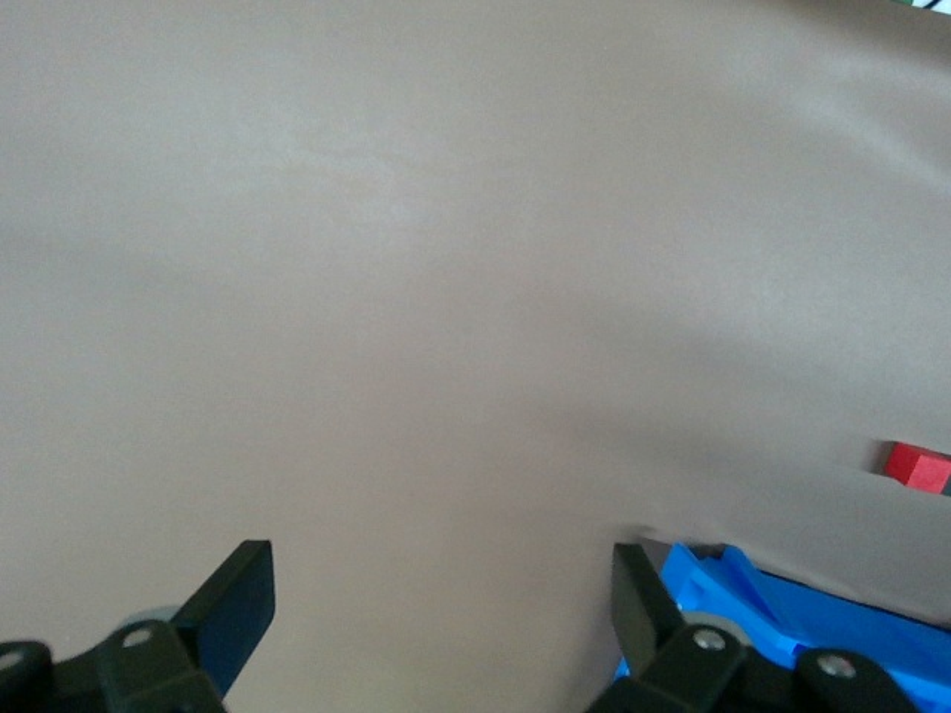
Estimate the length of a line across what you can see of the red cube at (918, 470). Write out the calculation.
Physical size ≈ 3.9 cm
Edge pixels: (913, 488), (924, 450)
Size in the image = sqrt((924 - 913)^2 + (488 - 450)^2) = 40 px
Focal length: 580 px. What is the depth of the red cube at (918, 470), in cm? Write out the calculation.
Depth = focal length * physical size / size in the image = 580 * 3.9 / 40 = 56.5 cm
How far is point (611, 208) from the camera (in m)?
0.527
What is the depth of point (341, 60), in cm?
51.2
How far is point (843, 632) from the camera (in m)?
0.509
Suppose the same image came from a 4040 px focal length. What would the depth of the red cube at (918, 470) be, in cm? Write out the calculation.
Depth = focal length * physical size / size in the image = 4040 * 3.9 / 40 = 393.9 cm
